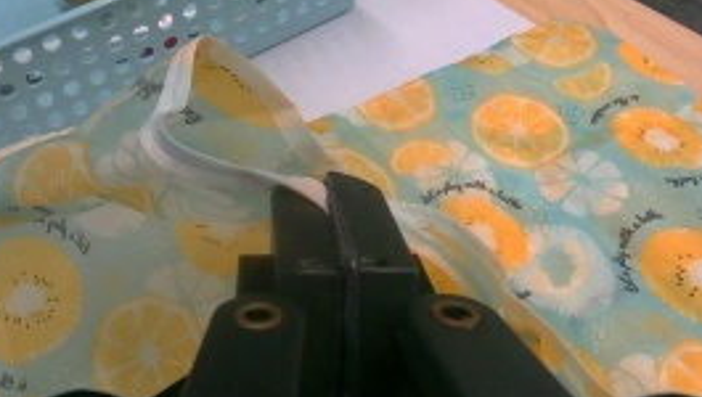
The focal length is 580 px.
**Question:** Where along the depth axis is the point at (263,51), counting from the camera? (in centimeters)
**Answer:** 36.0

**Question:** Of the two, the point at (242,374) and the fruit-print cloth bag at (560,176), which one is farther back?
**Answer:** fruit-print cloth bag at (560,176)

**Question:** Please estimate how far the fruit-print cloth bag at (560,176) lies from the point at (441,62). (in centimeters)
**Answer:** 10.5

**Question:** How far from the camera would you say the point at (441,62) is? (in centimeters)
**Answer:** 36.4

